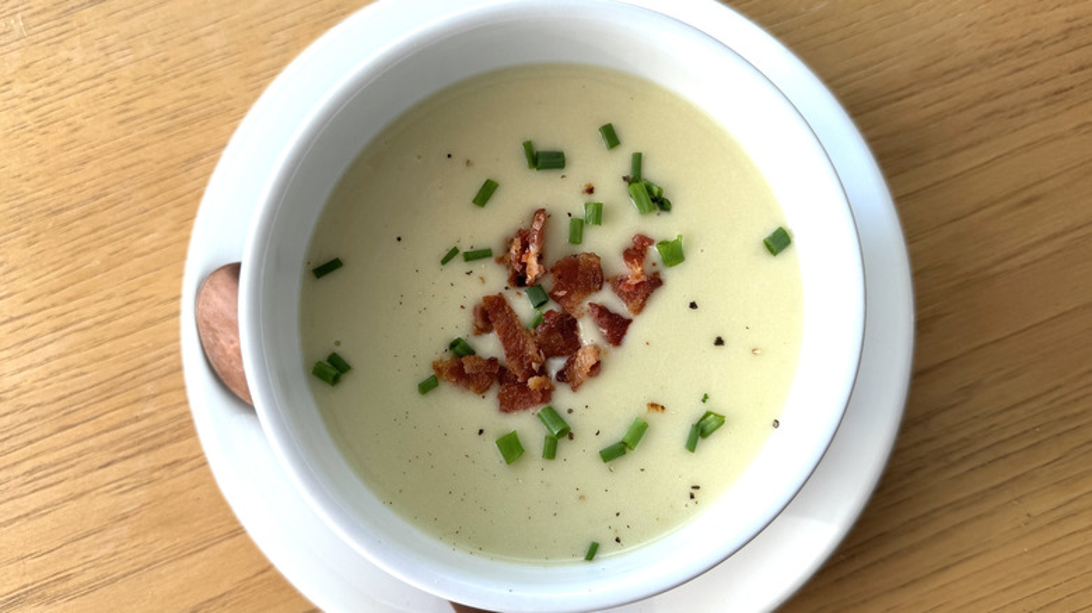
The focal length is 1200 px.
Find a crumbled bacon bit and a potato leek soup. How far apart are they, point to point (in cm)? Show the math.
Crumbled bacon bit: pixel (513, 337), depth ≈ 27.5 cm
Potato leek soup: pixel (553, 312), depth ≈ 27.5 cm
Gap in the image plane ≈ 1.1 cm
Depth gap = 27.5 - 27.5 = 0.0 cm
Total distance = √(gap in the image plane² + depth gap²) = √(1.1² + 0.0²) = 1.1 cm
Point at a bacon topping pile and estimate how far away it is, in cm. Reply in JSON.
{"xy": [553, 323], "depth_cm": 27.4}
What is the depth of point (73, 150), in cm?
31.3
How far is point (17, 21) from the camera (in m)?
0.314
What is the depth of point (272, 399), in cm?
26.2
